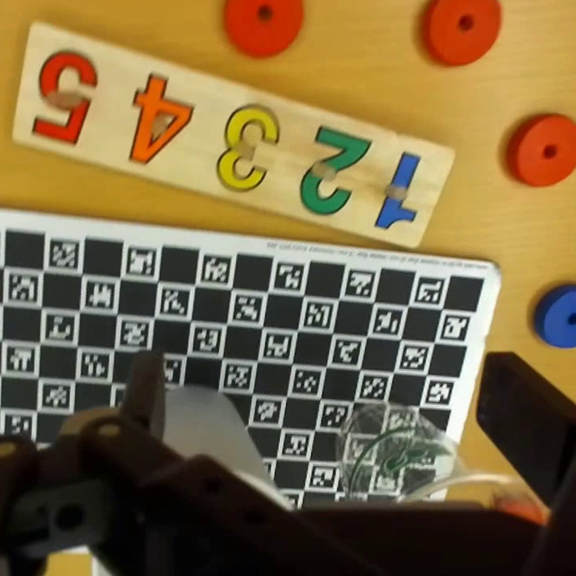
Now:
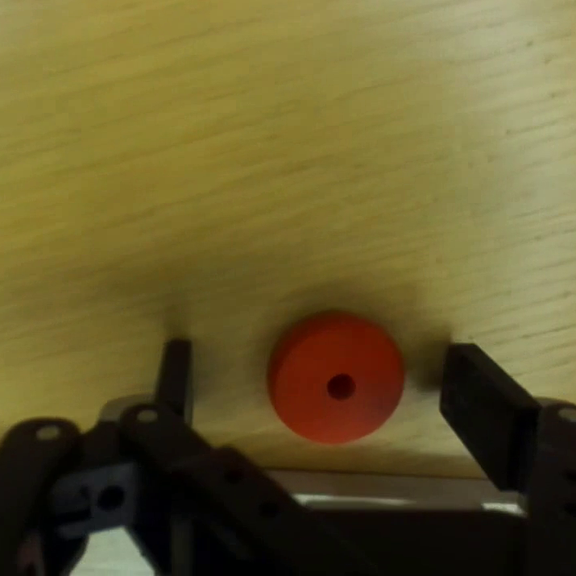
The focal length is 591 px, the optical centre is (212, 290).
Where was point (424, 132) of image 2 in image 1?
out of view
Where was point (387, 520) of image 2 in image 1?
on the gripper
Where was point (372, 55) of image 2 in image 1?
out of view
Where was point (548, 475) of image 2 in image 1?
on the gripper
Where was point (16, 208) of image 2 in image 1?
out of view
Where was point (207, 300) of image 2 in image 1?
out of view
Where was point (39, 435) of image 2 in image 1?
on the gripper
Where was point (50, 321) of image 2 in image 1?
out of view
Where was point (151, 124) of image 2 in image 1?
out of view
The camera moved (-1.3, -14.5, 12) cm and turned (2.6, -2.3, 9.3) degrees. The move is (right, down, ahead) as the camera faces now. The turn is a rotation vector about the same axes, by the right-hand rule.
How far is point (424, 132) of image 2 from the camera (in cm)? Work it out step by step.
Same point in image 1: out of view, so can't triangulate
Estimated depth ≈ 15.1 cm
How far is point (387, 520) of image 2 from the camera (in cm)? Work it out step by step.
Same point in image 1: it moves with the camera, so can't triangulate
Estimated depth ≈ 9.3 cm
